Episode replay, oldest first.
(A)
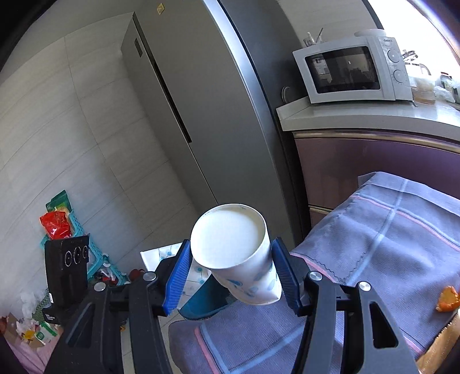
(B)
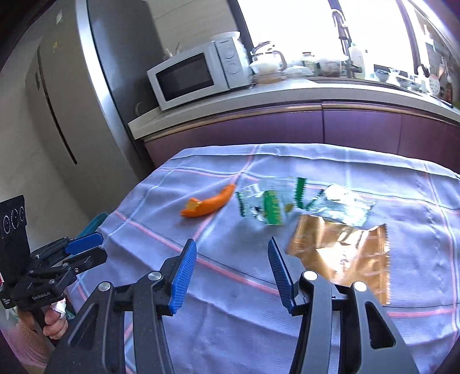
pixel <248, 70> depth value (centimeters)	64.7
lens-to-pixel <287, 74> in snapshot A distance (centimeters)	59.3
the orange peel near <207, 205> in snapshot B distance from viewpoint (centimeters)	23.4
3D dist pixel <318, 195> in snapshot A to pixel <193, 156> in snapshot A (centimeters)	69.2
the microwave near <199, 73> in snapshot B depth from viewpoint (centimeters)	61.5
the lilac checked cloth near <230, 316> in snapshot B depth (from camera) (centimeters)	13.1
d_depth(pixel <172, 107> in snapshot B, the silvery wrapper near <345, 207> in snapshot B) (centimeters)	62.6
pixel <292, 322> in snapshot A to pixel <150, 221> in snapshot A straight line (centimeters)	134.4
